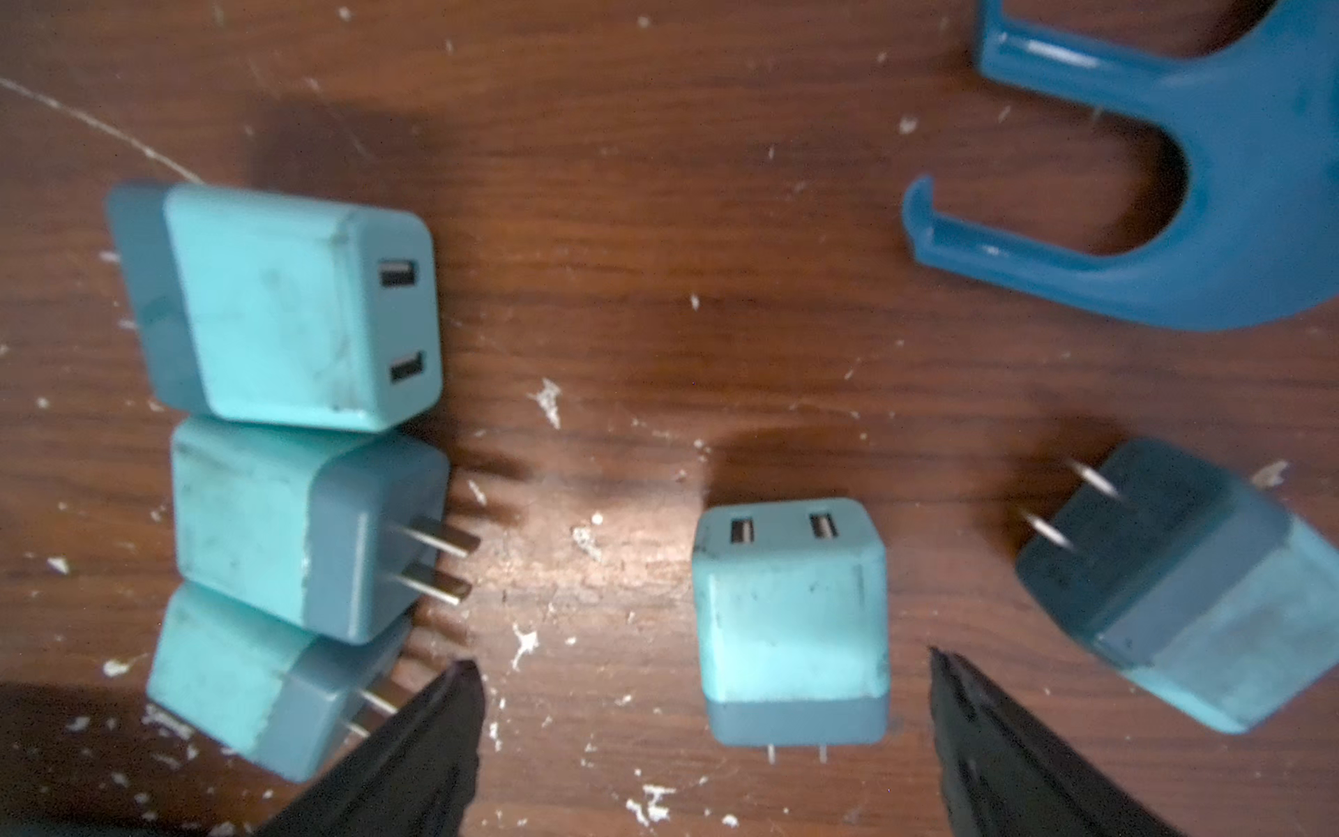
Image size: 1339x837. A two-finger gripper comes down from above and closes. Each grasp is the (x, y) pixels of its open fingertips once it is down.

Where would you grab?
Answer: [[657, 586], [910, 579]]

